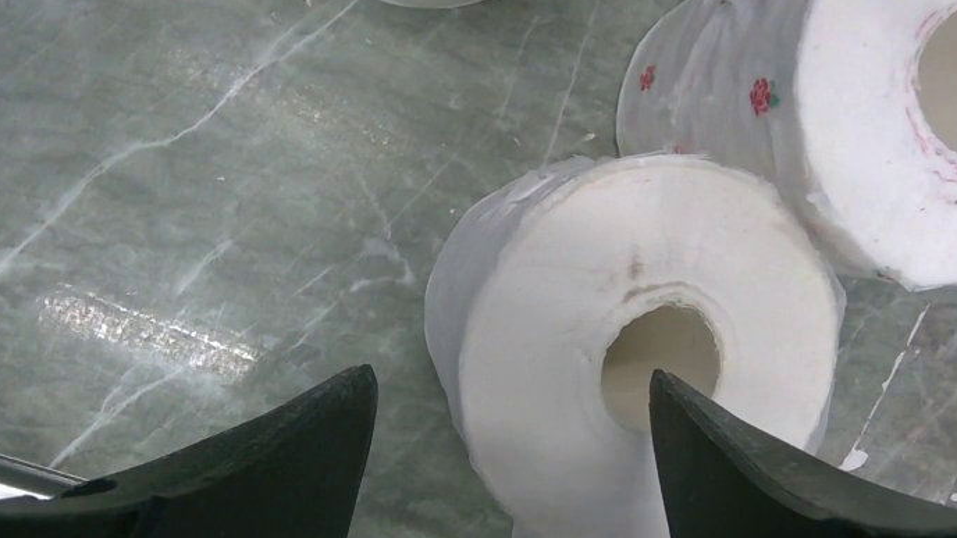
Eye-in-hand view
<question>To tow the white roll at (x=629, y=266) toward the nearer side edge of the picture, do you pull it right?</question>
<answer>yes</answer>
<question>Which image direction, left or right, takes a centred tool away from the white roll?</question>
<answer>left</answer>
